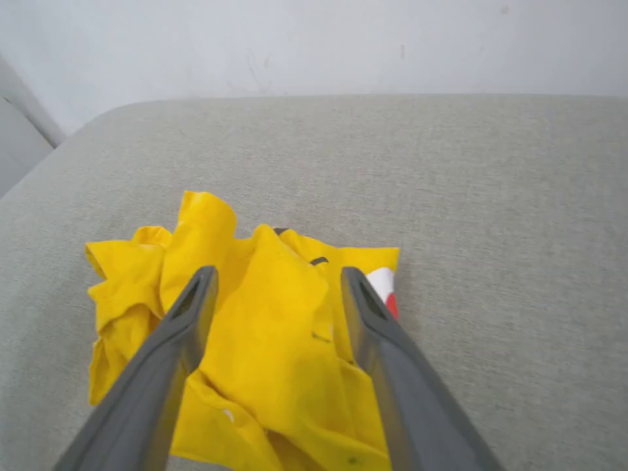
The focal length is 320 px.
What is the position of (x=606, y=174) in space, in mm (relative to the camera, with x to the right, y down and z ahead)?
(225, -47, 263)

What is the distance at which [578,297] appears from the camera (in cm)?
20.2

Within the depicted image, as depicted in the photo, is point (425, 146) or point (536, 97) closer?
point (425, 146)

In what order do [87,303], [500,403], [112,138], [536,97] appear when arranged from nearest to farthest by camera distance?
[500,403]
[87,303]
[536,97]
[112,138]

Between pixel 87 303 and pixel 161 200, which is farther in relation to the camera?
pixel 161 200

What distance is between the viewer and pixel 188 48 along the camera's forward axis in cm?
59.2

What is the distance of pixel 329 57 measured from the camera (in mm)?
537

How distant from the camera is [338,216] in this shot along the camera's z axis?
26.4 cm

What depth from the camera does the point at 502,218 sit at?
0.244 m

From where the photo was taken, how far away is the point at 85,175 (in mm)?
380

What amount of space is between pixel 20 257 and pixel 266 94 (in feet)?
1.589

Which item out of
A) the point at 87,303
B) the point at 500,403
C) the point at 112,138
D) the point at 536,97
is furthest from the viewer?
the point at 112,138

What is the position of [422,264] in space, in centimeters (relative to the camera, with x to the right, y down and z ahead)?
(7.3, 2.0, 22.7)

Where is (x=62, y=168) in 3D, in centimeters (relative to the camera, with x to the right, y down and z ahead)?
(-35.2, -9.4, 41.6)

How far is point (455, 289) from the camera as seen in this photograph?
214 millimetres

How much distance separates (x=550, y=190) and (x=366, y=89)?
384mm

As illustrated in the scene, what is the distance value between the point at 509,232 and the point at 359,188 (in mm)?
113

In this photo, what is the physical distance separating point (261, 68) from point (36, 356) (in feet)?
1.805

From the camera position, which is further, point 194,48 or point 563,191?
point 194,48

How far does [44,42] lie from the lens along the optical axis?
2.196ft

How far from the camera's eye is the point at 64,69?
722 mm

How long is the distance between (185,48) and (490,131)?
1.828ft

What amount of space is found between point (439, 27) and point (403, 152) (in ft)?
0.913
